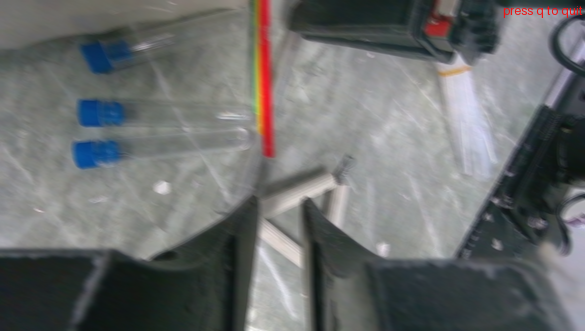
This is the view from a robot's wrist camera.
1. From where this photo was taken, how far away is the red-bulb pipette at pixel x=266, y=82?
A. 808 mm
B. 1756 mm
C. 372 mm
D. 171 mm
D
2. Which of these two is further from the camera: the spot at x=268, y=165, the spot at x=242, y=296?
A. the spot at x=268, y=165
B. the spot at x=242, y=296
A
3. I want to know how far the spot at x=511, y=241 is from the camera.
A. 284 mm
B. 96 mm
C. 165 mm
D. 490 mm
A
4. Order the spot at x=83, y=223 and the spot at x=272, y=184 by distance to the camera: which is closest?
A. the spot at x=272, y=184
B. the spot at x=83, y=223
B
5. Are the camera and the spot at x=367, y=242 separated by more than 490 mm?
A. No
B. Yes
A
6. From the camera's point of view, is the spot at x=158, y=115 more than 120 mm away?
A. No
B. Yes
B
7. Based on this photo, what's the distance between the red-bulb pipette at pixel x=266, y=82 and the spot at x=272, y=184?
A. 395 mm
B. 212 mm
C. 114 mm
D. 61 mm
D
